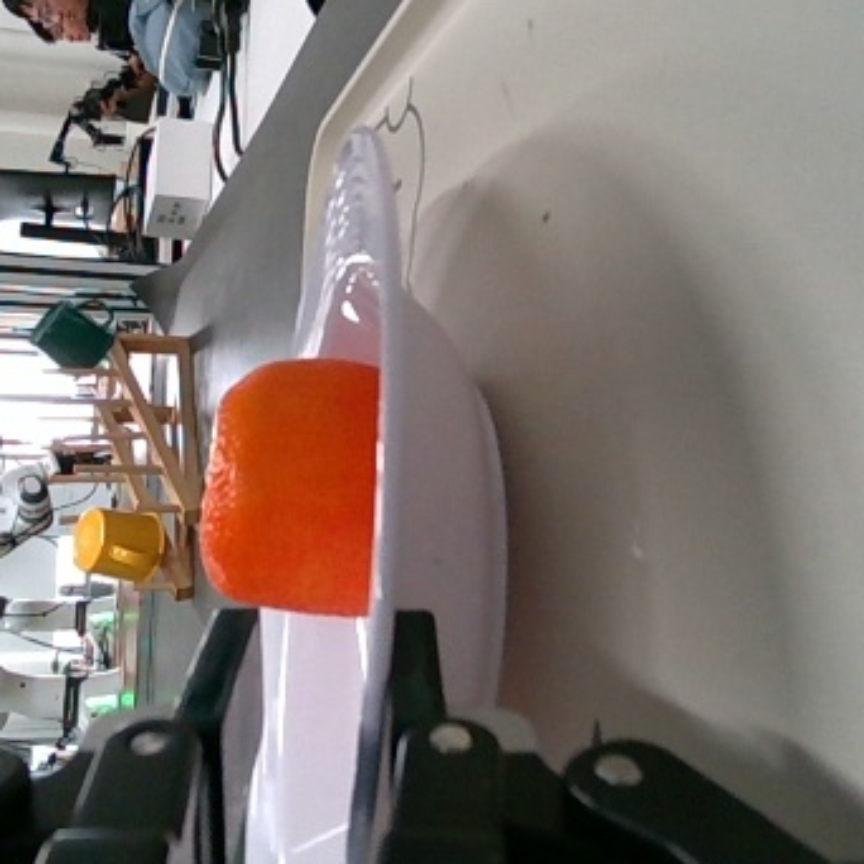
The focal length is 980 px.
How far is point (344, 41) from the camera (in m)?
0.44
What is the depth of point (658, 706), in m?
0.16
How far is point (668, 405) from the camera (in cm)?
16.0
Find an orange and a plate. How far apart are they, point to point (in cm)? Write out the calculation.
Orange: at (291, 473), depth ≈ 20.8 cm
Plate: at (443, 521), depth ≈ 16.3 cm
Difference across the image ≈ 2.9 cm
Depth difference = 20.8 - 16.3 = 4.5 cm
Distance = √(difference across the image² + depth difference²) = √(2.9² + 4.5²) = 5.4 cm
